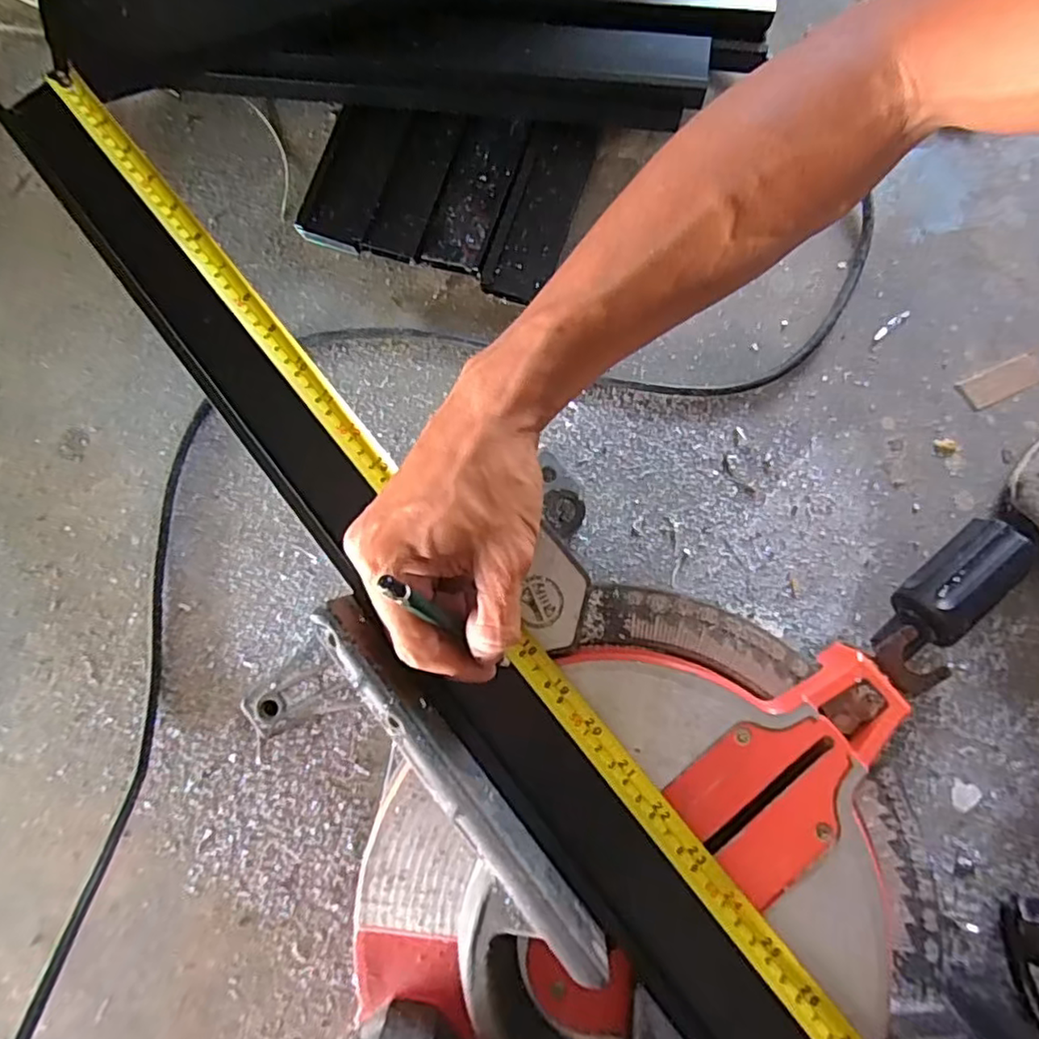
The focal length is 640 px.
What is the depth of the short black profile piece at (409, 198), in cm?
47.1
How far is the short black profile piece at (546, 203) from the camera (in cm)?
46.3
